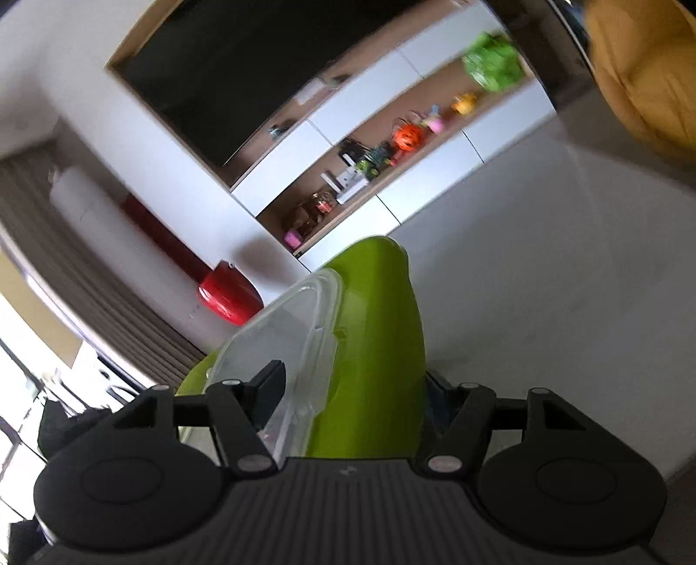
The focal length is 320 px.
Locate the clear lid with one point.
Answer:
(283, 339)

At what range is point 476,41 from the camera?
1216 mm

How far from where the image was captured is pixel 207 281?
5.405 feet

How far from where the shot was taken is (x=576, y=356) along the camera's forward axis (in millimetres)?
203

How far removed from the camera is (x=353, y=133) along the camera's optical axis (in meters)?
1.803

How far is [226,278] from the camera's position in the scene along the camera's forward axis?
168.1 centimetres

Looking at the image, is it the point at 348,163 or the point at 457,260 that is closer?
the point at 457,260

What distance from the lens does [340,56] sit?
55.00 inches

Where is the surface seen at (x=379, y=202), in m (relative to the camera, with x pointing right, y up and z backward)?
(0.163, 0.511, -1.740)

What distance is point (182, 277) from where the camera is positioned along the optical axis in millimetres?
2025

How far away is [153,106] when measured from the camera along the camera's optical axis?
1.470 meters

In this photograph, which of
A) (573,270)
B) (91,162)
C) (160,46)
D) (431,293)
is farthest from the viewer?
(91,162)

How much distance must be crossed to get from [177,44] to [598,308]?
2.191 m

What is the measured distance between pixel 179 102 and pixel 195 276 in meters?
1.227

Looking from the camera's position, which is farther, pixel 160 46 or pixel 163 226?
pixel 163 226

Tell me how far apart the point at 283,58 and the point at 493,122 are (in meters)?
1.178

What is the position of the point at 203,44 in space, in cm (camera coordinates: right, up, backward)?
(-83.3, 142.5, -130.1)

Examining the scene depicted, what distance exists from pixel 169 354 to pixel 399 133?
1.999 metres
